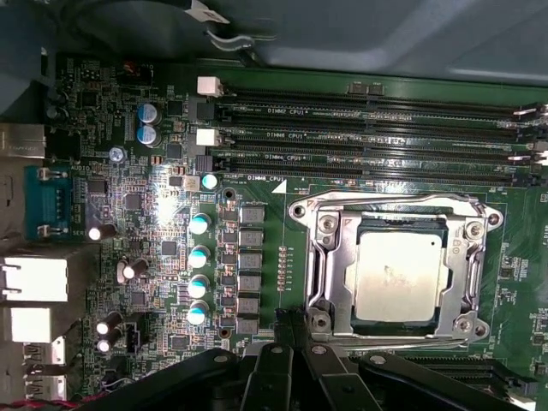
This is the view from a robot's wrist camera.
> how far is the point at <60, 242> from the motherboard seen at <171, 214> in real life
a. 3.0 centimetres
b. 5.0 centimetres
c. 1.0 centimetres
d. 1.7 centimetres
b.
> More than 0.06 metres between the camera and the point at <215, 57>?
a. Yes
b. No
a.
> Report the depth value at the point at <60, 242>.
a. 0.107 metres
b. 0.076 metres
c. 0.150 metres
c.
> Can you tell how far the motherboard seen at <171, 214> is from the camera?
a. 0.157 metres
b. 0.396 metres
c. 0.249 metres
a.
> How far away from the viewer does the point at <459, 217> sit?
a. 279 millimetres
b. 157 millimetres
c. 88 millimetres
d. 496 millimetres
b.
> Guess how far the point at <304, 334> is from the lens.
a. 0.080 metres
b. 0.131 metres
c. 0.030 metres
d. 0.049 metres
b.
